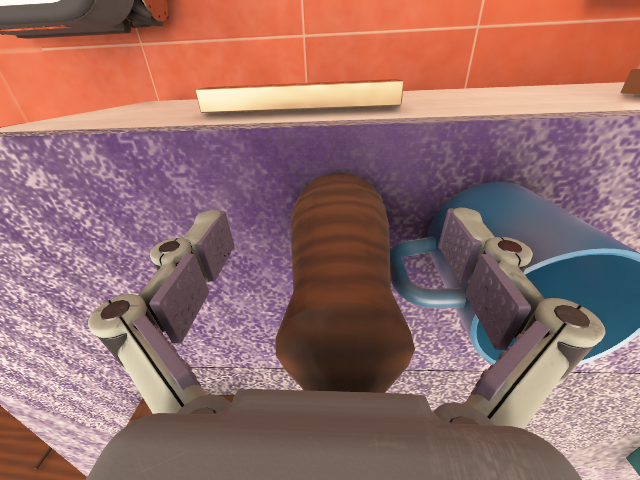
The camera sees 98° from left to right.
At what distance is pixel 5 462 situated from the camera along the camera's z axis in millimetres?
824

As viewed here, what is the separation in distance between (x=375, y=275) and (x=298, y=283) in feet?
0.116

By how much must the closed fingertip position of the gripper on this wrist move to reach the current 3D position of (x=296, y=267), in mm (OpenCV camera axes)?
(-19, 20, 2)

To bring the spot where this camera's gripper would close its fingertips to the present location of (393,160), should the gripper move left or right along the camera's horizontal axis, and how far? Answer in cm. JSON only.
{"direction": "right", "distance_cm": 4.3}

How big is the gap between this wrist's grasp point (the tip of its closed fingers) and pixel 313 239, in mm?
12

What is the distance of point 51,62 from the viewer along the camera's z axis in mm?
703

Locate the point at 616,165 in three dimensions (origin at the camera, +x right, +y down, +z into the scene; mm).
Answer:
(198, -50, 185)

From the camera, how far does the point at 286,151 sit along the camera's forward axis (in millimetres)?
188

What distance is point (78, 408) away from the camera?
0.387 metres

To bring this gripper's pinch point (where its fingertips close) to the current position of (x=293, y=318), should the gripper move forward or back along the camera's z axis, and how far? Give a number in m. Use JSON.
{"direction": "back", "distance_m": 0.038}

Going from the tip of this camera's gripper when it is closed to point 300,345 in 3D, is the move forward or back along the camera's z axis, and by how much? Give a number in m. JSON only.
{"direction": "back", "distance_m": 0.041}

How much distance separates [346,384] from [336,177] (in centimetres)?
13.2

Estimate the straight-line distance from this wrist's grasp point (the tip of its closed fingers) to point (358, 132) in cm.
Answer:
7.8

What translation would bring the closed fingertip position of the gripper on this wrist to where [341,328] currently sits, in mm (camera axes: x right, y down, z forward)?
(0, 36, -45)

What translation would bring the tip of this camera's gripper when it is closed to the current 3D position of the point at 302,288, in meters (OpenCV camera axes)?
(-0.014, 0.027, -0.023)

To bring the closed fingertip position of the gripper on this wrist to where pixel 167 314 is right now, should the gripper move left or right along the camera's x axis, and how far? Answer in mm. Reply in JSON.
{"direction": "left", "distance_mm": 58}

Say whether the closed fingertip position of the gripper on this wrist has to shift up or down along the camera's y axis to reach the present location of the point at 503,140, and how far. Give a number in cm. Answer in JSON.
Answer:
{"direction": "up", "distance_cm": 5.8}

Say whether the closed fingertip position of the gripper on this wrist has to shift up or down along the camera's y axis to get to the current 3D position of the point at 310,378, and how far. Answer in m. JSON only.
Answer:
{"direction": "down", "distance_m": 0.054}

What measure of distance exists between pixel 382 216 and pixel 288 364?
10.5 cm

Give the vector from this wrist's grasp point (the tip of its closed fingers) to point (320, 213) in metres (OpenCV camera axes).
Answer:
(-0.007, -0.009, 0.017)
